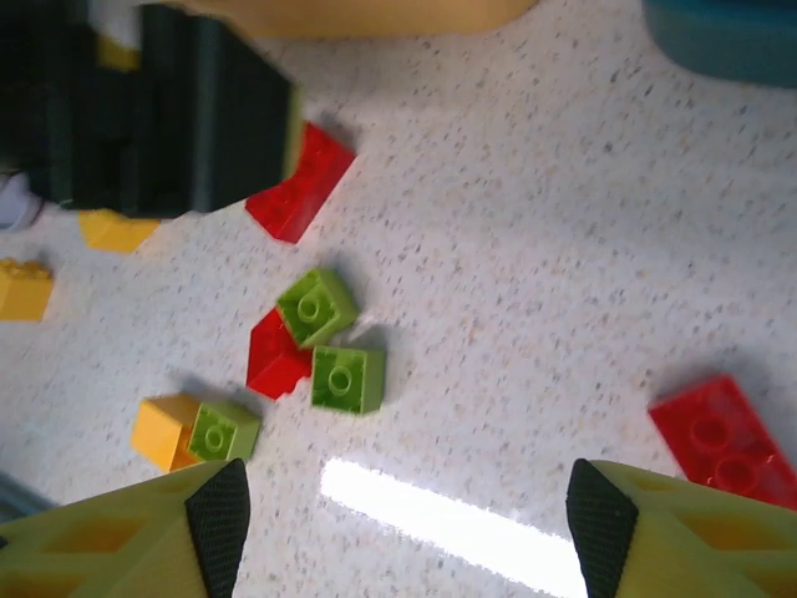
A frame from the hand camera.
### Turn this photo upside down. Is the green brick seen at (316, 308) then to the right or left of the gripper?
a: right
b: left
a

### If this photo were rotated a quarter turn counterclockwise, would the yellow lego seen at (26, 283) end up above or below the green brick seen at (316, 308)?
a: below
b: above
a

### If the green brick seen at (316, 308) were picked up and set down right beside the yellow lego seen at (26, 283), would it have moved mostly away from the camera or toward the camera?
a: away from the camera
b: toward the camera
a

